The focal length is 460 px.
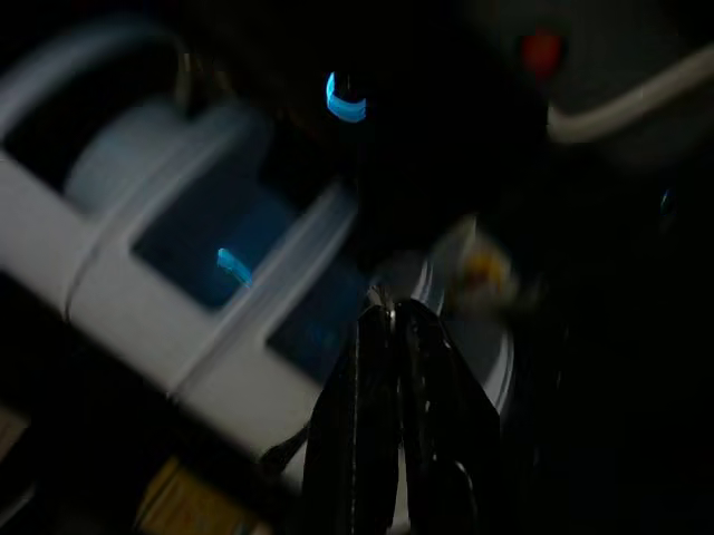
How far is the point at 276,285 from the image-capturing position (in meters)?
0.316

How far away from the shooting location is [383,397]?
74 mm

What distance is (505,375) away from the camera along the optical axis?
389 mm

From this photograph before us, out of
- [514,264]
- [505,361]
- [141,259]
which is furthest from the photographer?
[514,264]

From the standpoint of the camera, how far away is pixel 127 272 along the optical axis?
0.978 feet

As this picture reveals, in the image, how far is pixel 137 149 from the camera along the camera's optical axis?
320 mm

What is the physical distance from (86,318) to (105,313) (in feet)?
0.071

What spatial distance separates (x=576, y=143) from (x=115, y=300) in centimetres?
43.9

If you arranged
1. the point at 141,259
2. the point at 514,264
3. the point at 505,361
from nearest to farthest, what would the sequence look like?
1. the point at 141,259
2. the point at 505,361
3. the point at 514,264

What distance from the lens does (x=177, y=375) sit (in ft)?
1.088

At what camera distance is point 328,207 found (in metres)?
0.345

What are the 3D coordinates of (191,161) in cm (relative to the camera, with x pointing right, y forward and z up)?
(-12.0, 32.4, 7.4)

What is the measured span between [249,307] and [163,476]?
0.378m

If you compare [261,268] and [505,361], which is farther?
[505,361]

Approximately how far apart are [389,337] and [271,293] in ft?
0.776

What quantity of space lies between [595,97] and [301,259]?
1.026 ft

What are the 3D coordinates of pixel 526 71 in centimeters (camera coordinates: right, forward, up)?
(16.0, 43.3, 18.4)

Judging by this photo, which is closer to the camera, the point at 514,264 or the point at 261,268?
the point at 261,268

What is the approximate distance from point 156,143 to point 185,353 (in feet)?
0.498

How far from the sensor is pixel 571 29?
388mm

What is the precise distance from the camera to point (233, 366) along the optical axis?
31.8cm

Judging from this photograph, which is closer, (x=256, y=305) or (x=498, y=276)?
(x=256, y=305)

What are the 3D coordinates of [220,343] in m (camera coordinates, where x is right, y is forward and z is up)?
(-0.094, 0.308, -0.054)
